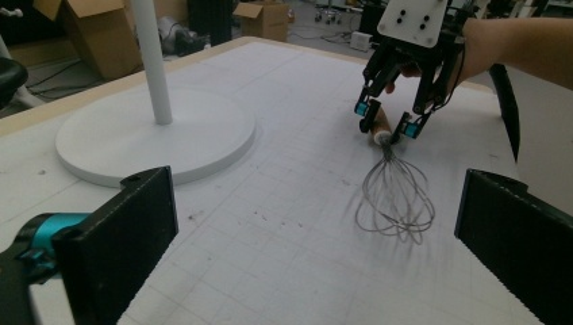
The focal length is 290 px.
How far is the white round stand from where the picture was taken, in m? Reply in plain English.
The z-distance from the camera to the white round stand is 0.298 metres.

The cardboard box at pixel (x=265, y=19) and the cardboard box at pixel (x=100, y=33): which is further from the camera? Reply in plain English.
Of the cardboard box at pixel (x=265, y=19) and the cardboard box at pixel (x=100, y=33), the one farther from the camera is the cardboard box at pixel (x=265, y=19).

